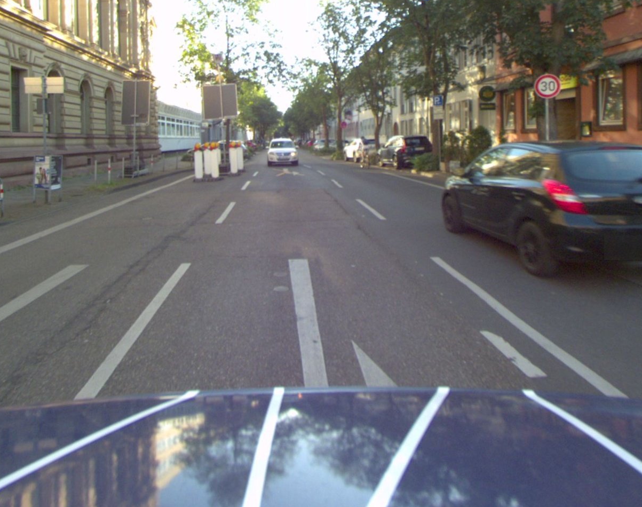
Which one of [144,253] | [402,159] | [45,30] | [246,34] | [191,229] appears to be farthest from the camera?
[246,34]

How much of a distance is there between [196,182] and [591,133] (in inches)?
551

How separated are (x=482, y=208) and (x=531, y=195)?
0.91m

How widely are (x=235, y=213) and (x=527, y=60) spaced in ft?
26.8

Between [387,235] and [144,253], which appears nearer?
[144,253]

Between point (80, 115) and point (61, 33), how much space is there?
359 centimetres

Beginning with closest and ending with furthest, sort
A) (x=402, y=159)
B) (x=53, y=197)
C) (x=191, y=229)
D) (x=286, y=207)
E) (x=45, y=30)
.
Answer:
1. (x=191, y=229)
2. (x=286, y=207)
3. (x=53, y=197)
4. (x=45, y=30)
5. (x=402, y=159)

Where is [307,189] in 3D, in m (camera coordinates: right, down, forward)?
(-0.51, -2.08, 15.45)

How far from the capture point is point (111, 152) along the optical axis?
77.8 ft

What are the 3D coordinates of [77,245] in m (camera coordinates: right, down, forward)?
(-4.11, -0.14, 7.96)

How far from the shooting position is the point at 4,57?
1340 centimetres

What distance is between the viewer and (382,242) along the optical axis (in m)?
7.99

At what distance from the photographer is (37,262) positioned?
271 inches

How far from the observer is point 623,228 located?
4.47 metres

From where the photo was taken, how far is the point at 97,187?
52.7 ft

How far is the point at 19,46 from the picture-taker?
46.5 ft

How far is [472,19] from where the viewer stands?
1286 centimetres

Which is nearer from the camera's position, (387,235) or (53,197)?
(387,235)

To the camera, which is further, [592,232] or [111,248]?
[111,248]

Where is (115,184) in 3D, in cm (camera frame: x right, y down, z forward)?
(-779, -256, 1752)

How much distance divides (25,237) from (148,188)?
31.2 feet

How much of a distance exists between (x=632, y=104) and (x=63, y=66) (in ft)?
66.6

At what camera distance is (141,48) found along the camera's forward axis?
2766 cm
